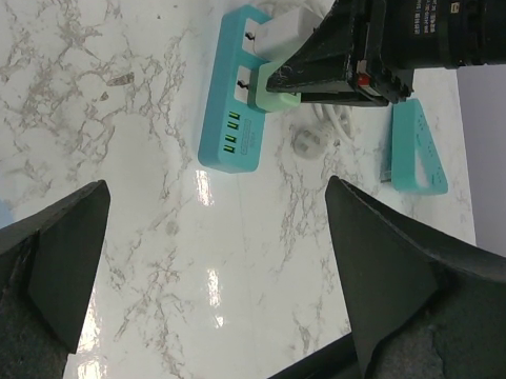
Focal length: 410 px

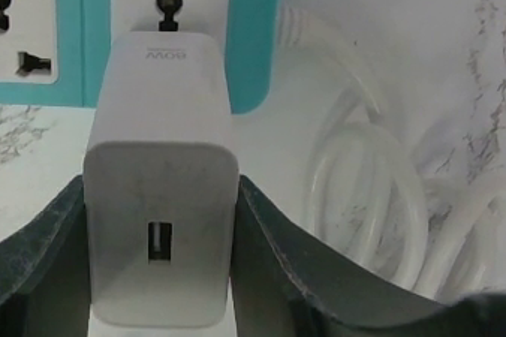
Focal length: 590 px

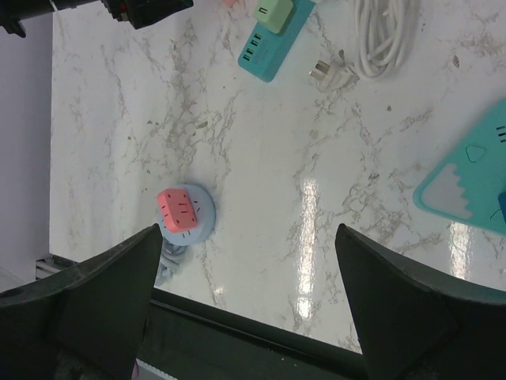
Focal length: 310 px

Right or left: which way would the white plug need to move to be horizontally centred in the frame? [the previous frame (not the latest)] Right.
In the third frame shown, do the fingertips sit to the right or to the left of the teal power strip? Left.
